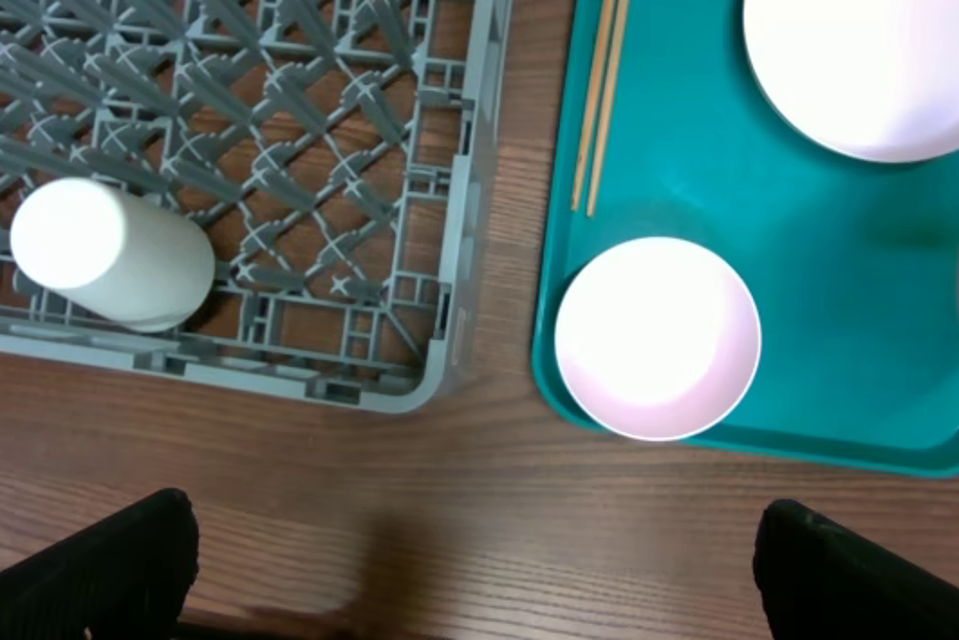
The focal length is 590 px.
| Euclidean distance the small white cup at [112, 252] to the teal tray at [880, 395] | 46 cm |
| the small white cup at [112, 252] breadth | 6 cm |
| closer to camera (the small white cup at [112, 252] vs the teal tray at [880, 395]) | the small white cup |
